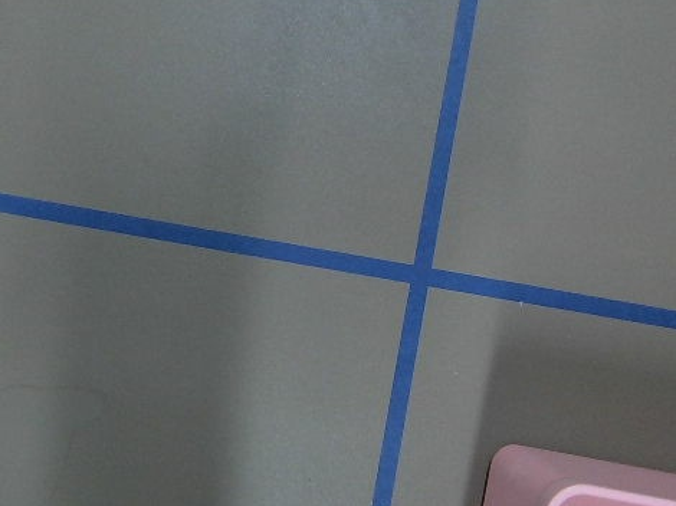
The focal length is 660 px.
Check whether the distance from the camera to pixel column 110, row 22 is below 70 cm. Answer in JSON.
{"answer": true}
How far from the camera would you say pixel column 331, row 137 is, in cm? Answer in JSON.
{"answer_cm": 35.7}
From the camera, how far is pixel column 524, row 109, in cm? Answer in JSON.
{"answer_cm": 36.4}
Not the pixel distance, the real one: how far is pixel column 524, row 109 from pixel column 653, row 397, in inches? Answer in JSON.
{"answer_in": 6.7}
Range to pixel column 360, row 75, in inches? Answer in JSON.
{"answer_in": 14.1}
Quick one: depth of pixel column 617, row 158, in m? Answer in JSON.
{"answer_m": 0.366}
